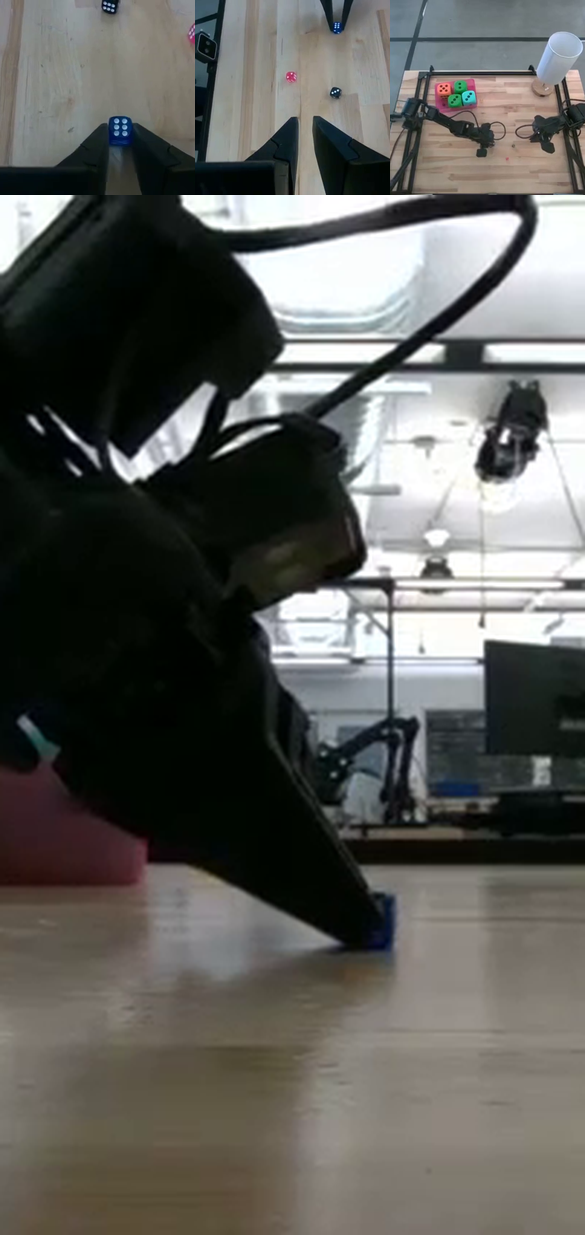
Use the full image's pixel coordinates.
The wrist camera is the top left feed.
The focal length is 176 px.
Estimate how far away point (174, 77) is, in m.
0.132
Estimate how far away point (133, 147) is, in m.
0.094
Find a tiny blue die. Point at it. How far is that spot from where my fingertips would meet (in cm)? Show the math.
Where the fingertips would meet: pixel (120, 129), depth ≈ 11.0 cm
Tiny blue die: pixel (120, 130), depth ≈ 10.1 cm
Ahead = object depth − fingertip depth = 10.1 − 11.0 = -0.9 cm
Right of the fingertips ≈ -0.1 cm
Down from the fingertips ≈ -0.1 cm
Distance = √(ahead² + right² + down²) = √((-0.9)² + (-0.1)² + (-0.1)²) = 0.9 cm
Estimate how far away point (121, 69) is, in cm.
13.0
